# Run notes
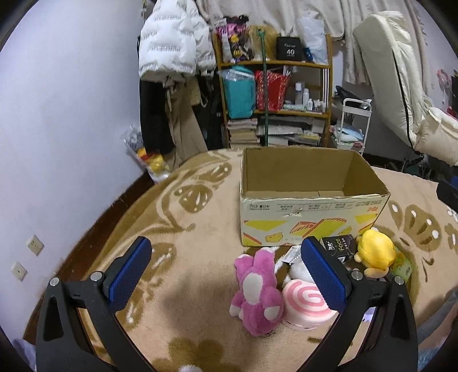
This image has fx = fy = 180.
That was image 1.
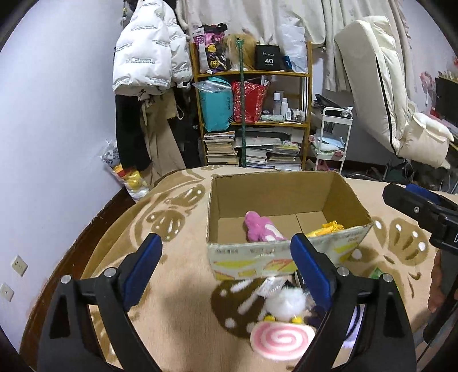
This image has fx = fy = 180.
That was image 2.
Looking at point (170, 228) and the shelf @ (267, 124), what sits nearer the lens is point (170, 228).
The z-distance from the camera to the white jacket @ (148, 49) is 21.2 inches.
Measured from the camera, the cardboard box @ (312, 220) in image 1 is 8.9 inches away.
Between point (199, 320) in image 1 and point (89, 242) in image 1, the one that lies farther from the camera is point (89, 242) in image 1.
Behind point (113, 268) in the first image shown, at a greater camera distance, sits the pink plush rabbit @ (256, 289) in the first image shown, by 4.6 inches.
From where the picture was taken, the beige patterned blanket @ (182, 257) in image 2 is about 11.9 inches away.
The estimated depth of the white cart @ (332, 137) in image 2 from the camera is 37.1 inches.
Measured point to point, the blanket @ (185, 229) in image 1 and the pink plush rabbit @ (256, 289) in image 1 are 7.6 inches apart.
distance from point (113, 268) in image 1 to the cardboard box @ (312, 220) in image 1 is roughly 9.4 inches
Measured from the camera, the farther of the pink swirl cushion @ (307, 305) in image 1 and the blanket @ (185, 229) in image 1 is the blanket.
